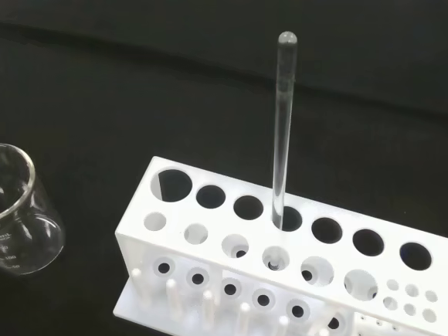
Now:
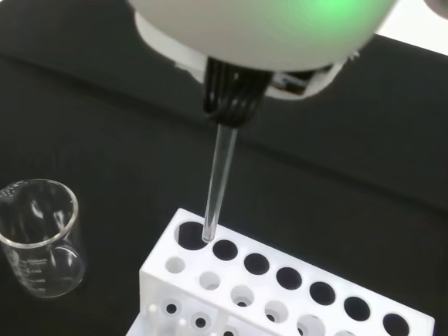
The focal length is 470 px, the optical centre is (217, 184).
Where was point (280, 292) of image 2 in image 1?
[277, 235]
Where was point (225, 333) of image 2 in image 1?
[226, 286]
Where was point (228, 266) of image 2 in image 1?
[216, 215]
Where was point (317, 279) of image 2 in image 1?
[320, 215]
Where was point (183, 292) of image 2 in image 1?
[167, 250]
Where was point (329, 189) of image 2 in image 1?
[326, 114]
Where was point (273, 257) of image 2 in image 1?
[266, 197]
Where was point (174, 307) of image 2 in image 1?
[166, 265]
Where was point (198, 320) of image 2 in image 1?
[194, 276]
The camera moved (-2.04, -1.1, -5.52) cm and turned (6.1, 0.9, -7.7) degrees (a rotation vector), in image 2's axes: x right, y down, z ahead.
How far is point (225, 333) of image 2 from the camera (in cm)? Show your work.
In image 1: (226, 286)
Lens distortion: small
Corrected for the turn = (226, 286) rotated by (-6.1, -0.9, 7.7) degrees = (201, 339)
Parallax in x = 201 - 225 = -24 px
Pixels from centre = 201 - 217 = -16 px
Depth = (focal length × move right - pixels from centre × move ahead) / parallax = (470 × (-2.04) - (-16) × (-5.52)) / (-24) = (-958.8 - 88.32) / (-24) = -1047.12 / (-24) = 43.6 cm
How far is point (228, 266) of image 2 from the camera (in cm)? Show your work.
In image 1: (216, 215)
Lens distortion: small
Corrected for the turn = (216, 215) rotated by (-6.1, -0.9, 7.7) degrees = (201, 265)
Parallax in x = 201 - 228 = -27 px
Pixels from centre = 201 - 217 = -16 px
Depth = (focal length × move right - pixels from centre × move ahead) / parallax = (470 × (-2.04) - (-16) × (-5.52)) / (-27) = (-958.8 - 88.32) / (-27) = -1047.12 / (-27) = 38.8 cm
